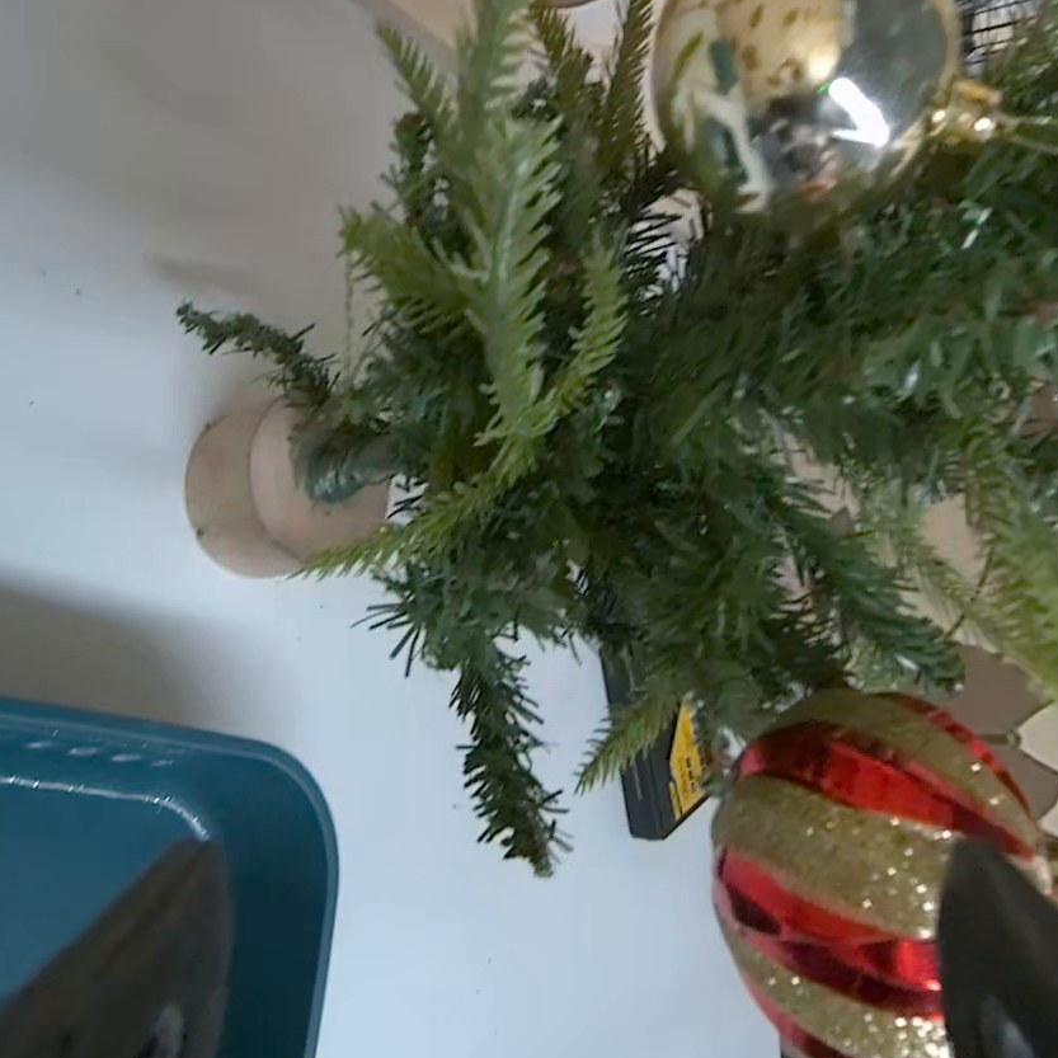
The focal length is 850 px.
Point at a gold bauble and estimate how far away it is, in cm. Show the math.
Pixel: (812, 20)
Endpoints: (655, 69), (957, 21)
Apparent size = sqrt((957 - 655)^2 + (69 - 21)^2) = 306 px
True size ≈ 5.6 cm
Distance = focal length * true size / apparent size = 850 * 5.6 / 306 = 15.6 cm
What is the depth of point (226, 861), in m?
0.344
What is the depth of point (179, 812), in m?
0.343
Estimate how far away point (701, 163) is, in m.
0.163
